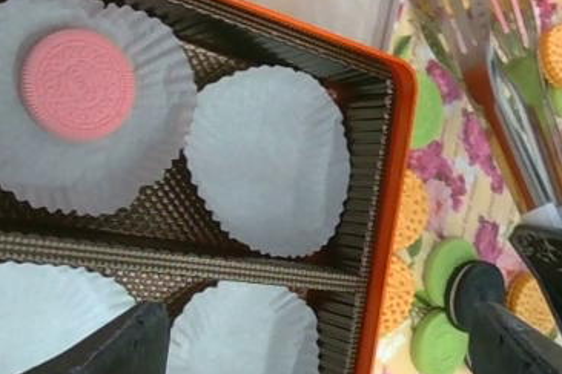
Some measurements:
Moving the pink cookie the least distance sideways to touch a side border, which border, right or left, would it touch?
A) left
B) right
A)
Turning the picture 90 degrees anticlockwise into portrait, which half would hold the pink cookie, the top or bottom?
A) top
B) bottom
B)
